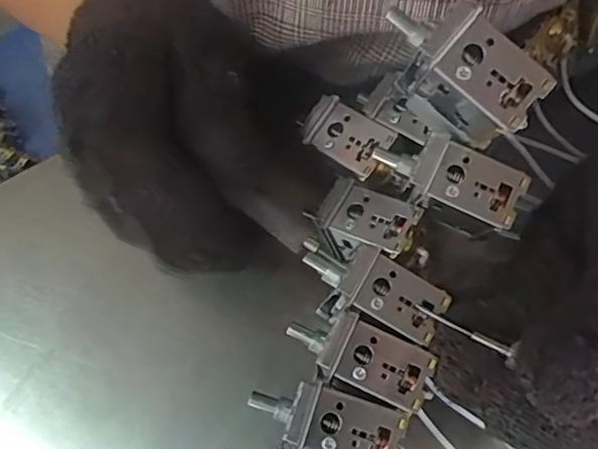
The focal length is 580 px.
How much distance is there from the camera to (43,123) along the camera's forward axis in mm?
1292

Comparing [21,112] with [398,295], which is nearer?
[398,295]

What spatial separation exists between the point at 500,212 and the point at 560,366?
5.6 cm

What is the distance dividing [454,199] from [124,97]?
117 millimetres

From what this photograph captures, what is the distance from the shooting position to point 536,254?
0.756 ft

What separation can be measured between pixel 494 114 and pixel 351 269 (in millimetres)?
71

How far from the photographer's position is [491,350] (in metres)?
0.20

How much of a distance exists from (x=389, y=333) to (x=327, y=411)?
35 mm

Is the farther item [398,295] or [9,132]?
[9,132]

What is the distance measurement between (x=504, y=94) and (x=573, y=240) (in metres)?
0.07

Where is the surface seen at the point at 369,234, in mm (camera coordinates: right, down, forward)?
(27, 4, 217)

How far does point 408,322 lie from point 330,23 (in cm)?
11.6

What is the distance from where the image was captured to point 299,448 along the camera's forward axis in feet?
0.62

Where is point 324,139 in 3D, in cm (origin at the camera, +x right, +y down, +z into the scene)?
(1.1, -3.5, 23.6)

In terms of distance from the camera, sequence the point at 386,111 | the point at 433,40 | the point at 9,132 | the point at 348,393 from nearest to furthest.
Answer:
the point at 433,40
the point at 348,393
the point at 386,111
the point at 9,132

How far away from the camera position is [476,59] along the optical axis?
0.17m

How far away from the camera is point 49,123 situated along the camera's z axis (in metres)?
1.31

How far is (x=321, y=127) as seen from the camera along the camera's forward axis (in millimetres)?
238

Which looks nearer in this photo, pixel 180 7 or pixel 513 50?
pixel 513 50

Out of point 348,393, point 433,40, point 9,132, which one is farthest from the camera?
point 9,132

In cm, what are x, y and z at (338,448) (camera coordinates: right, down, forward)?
(1.3, 7.4, 19.1)

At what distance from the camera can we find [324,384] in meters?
0.20

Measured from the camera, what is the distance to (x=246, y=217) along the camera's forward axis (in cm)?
21.7
